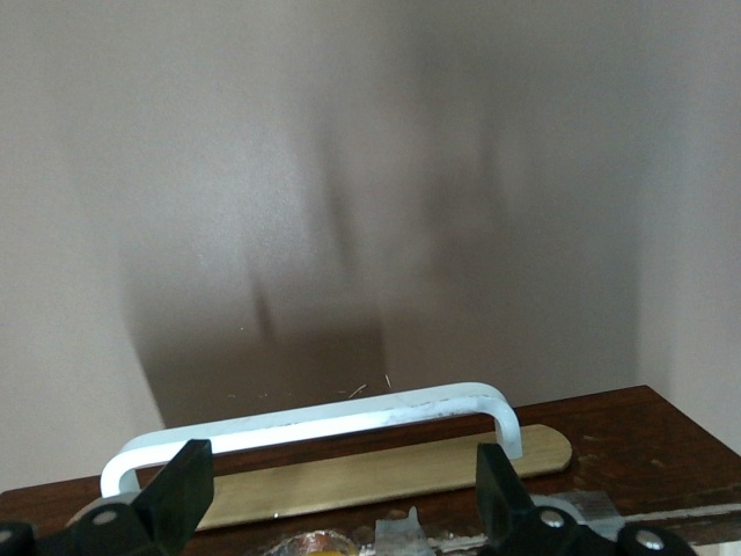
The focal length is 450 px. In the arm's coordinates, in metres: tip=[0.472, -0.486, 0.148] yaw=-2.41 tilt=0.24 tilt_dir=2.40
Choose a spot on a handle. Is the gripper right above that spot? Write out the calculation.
Handle: at (325, 419)
Going straight down, the gripper lands at: (352, 300)
Gap right in the image ~ -0.007 m
Gap up in the image ~ 0.009 m (measured in the arm's xy plane; from this camera angle, the point appears below the landing spot)
Image right, in the arm's axes = (cos(yaw), sin(yaw)) = (cos(-2.41), sin(-2.41)) = (-0.744, -0.668)
Image up, in the arm's axes = (-sin(yaw), cos(yaw)) = (0.668, -0.744)
Move = gap right * image right + gap up * image up = -0.007 * (-0.744, -0.668) + 0.009 * (0.668, -0.744) = (0.011, -0.002) m
New position = tip + move = (0.472, -0.486) + (0.011, -0.002) = (0.483, -0.488) m
Length of the move = sqrt(0.011**2 + (-0.002)**2) = 0.011 m
Lined up (within 0.02 m)? 0.011 < 0.02, so yes
